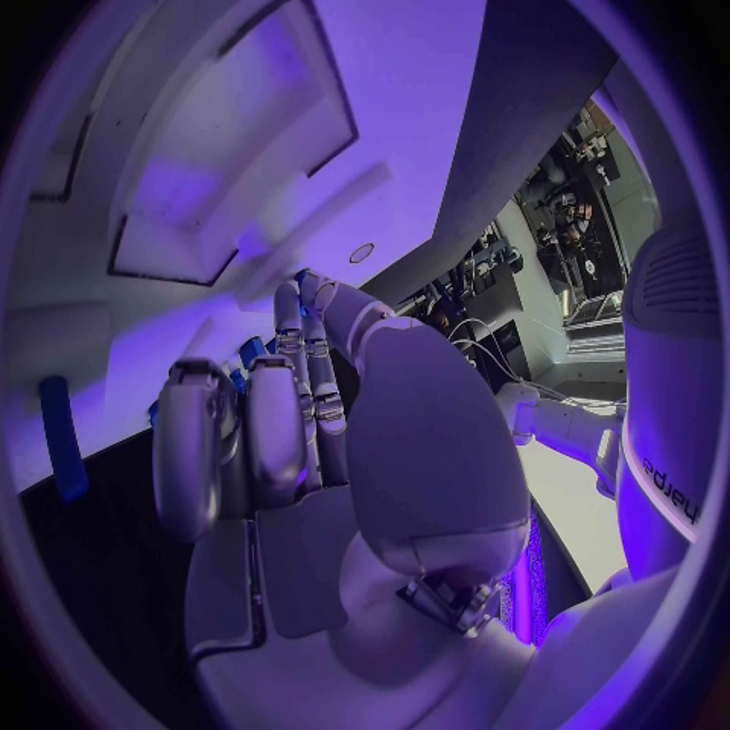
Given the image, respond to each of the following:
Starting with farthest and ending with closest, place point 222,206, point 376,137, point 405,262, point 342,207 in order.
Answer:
point 405,262 → point 342,207 → point 376,137 → point 222,206

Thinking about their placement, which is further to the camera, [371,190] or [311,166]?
[371,190]

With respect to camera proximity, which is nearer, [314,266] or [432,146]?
[432,146]

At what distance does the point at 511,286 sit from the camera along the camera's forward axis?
124.0cm

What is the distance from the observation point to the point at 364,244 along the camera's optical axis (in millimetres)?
152

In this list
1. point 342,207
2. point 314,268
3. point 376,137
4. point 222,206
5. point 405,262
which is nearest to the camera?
point 222,206

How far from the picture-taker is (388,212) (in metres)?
0.133

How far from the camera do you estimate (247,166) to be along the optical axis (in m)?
0.040

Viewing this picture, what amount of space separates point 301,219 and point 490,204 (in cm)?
29.1

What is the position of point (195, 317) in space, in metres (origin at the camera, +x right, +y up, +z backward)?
(-0.101, 0.023, -0.100)

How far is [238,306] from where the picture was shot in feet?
0.400

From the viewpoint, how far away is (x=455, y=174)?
0.417 ft

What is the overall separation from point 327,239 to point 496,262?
5.520 ft

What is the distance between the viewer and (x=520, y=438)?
39.2 centimetres

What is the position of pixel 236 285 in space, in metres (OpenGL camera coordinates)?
(-0.071, 0.037, -0.103)

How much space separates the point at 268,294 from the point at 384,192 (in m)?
0.094

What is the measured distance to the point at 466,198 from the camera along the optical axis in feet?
0.590

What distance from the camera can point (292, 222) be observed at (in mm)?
89

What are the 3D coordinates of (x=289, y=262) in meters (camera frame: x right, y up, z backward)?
(-0.043, 0.050, -0.115)

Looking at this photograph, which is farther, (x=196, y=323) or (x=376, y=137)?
(x=196, y=323)

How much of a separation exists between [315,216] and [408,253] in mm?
183

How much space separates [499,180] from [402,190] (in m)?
0.163

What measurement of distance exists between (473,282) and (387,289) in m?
1.294
